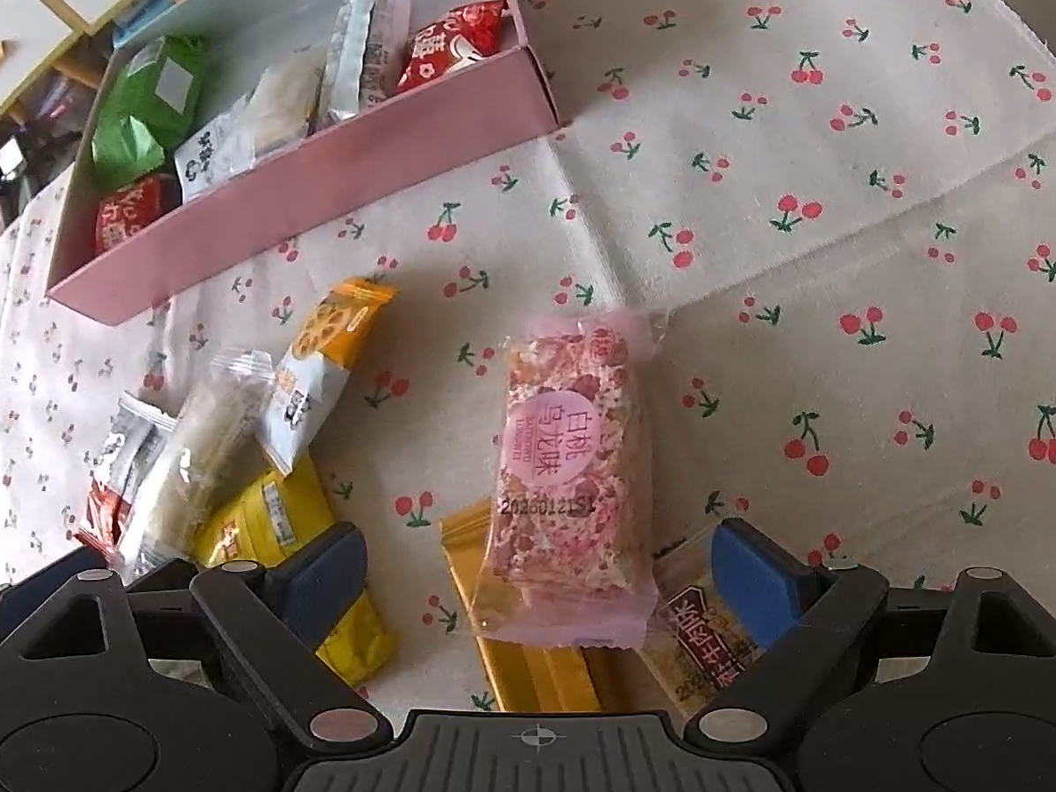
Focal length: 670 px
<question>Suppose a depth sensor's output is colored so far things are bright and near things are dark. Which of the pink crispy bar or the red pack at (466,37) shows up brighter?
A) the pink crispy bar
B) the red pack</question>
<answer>B</answer>
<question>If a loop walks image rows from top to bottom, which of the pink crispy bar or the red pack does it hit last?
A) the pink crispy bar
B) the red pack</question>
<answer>A</answer>
